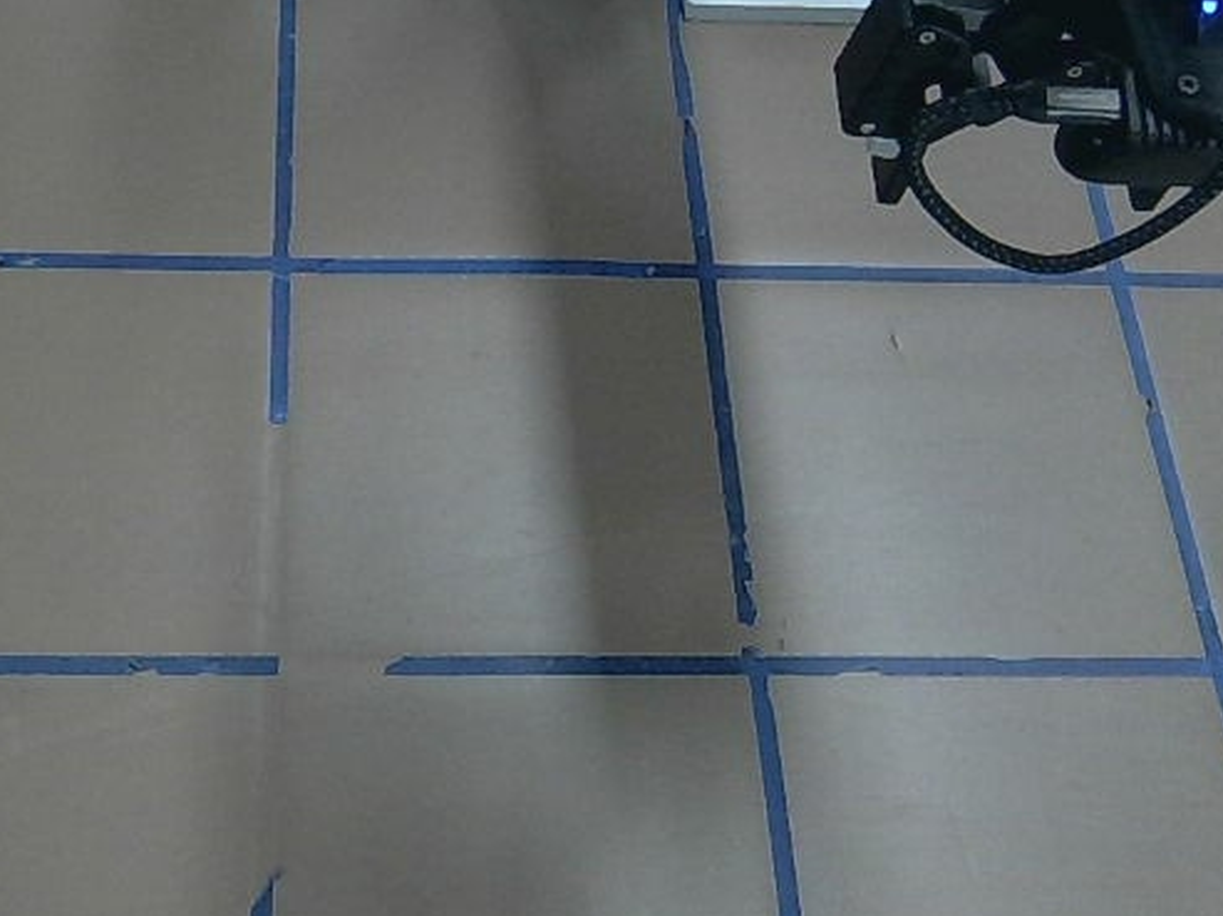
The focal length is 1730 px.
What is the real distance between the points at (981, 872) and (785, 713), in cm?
11.5
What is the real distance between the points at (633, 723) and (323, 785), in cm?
15.4
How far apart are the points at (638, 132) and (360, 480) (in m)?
0.286
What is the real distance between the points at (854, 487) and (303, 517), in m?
0.292
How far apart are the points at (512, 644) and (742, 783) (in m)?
0.130
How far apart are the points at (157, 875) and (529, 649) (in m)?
0.210
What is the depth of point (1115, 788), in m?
0.837
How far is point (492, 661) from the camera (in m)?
0.861
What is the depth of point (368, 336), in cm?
94.8
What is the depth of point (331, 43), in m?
1.049
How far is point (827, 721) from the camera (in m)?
0.854
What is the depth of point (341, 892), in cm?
79.9
